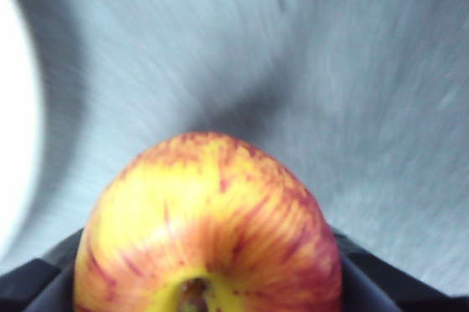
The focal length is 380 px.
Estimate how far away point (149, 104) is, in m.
0.17
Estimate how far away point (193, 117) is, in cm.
17.0
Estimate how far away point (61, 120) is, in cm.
17.1
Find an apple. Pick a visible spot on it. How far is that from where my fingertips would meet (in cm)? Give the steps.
Where the fingertips would meet: pixel (207, 223), depth ≈ 13.4 cm
Apple: pixel (209, 253), depth ≈ 7.8 cm
Ahead = object depth - fingertip depth = 7.8 - 13.4 = -5.6 cm
Right of the fingertips ≈ 0.1 cm
Down from the fingertips ≈ -0.5 cm
Straight-line distance = √(ahead² + right² + down²) = √((-5.6)² + 0.1² + (-0.5)²) = 5.6 cm
